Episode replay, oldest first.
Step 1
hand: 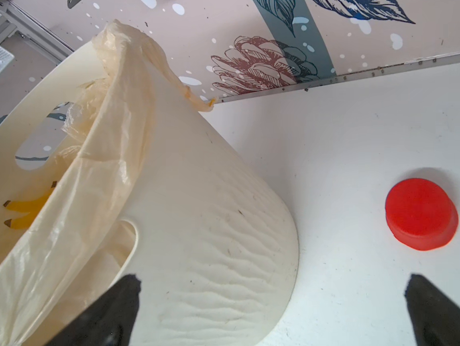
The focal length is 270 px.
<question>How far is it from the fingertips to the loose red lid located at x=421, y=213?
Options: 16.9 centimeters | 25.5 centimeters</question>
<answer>25.5 centimeters</answer>
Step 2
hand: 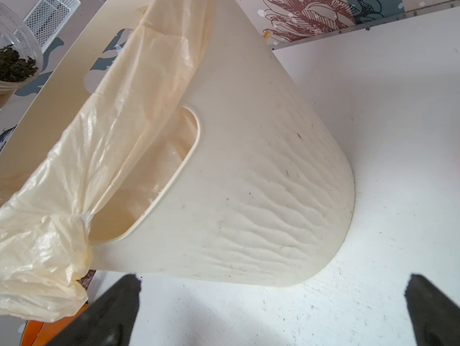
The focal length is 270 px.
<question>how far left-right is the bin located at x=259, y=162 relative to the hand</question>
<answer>Left: 0.9 centimeters.</answer>
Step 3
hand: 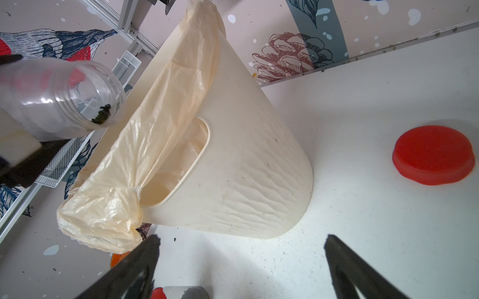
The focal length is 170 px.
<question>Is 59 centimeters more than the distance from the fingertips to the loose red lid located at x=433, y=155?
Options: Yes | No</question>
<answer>Yes</answer>
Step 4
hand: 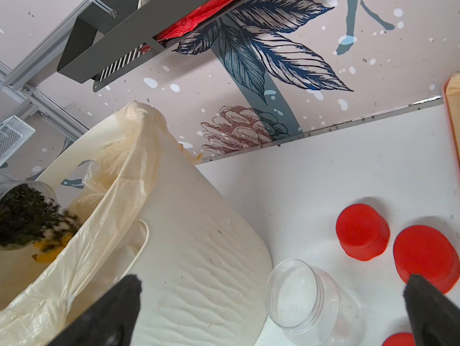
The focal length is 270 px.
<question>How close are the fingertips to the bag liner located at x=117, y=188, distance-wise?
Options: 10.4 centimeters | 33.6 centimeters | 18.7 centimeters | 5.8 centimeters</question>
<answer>18.7 centimeters</answer>
